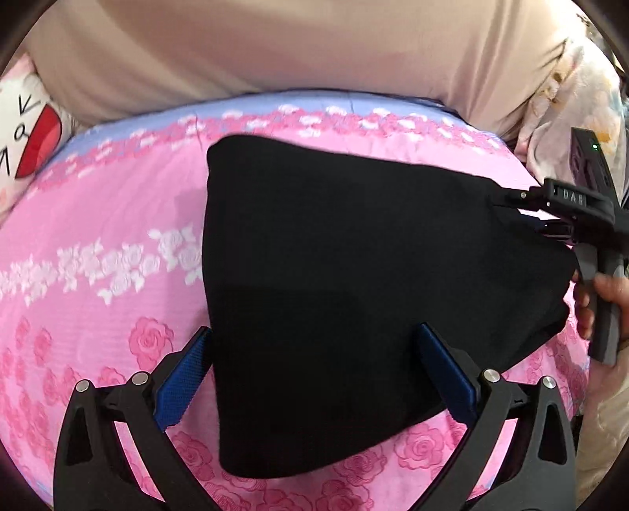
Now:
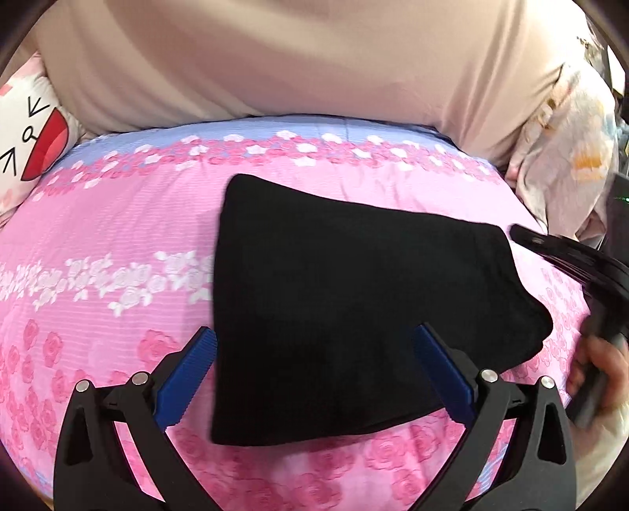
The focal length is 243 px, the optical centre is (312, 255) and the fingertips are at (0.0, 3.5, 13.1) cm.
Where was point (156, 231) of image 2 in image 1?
[149, 211]
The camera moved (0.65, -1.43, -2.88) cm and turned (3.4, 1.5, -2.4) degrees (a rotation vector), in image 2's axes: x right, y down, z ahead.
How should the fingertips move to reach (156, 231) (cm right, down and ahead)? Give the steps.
In image 1: (149, 211)
Lens distortion: too large to triangulate
Depth by eye ≈ 23.3 cm
Right of the camera ≈ -17.8 cm
Down from the camera ≈ -2.7 cm
From the fingertips = (right, down, depth) − fingertips = (-17.8, -2.7, 23.3) − (0.0, 3.5, 13.1) = (-17.8, -6.2, 10.2) cm
Between the fingers? no
